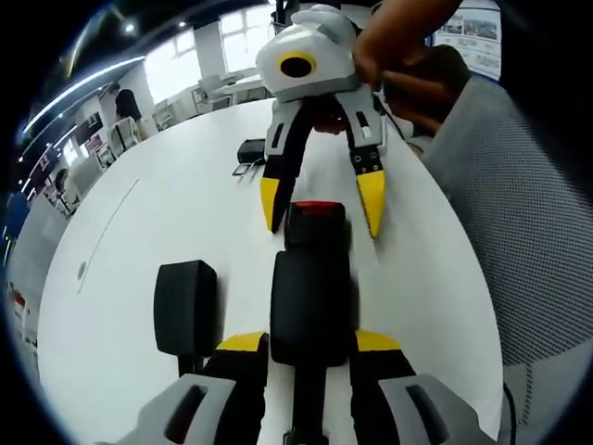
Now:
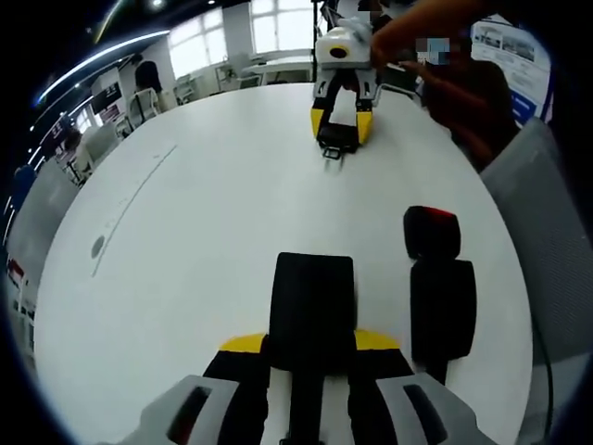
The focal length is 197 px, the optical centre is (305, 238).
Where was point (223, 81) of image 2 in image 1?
[200, 103]
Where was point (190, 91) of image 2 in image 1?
[168, 116]
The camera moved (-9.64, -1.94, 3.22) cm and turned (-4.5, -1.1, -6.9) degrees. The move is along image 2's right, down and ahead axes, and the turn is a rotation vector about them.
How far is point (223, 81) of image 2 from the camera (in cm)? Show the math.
Match in image 1: (200, 103)
Lens distortion: too large to triangulate
Depth by eye: about 249.6 cm
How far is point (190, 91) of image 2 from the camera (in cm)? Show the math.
Match in image 1: (168, 116)
Lens distortion: too large to triangulate
Depth by eye: about 248.3 cm
